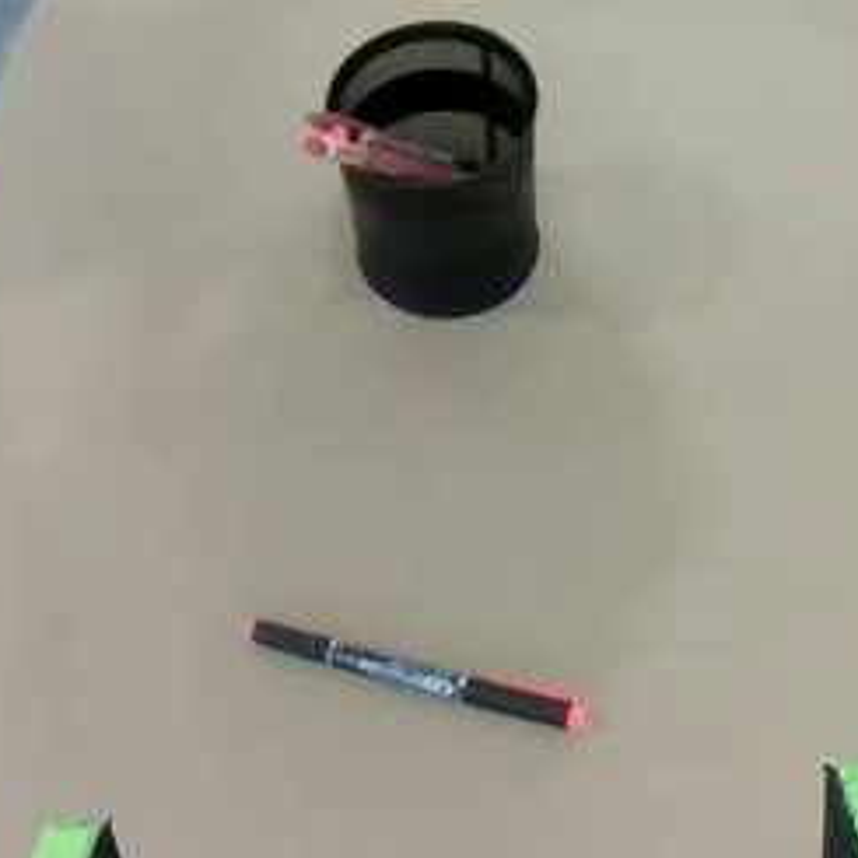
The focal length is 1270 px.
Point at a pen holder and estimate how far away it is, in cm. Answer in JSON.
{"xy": [446, 250], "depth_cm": 50.6}
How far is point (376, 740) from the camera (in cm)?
48.0
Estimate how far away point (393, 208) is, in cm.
48.4
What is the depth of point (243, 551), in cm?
51.4
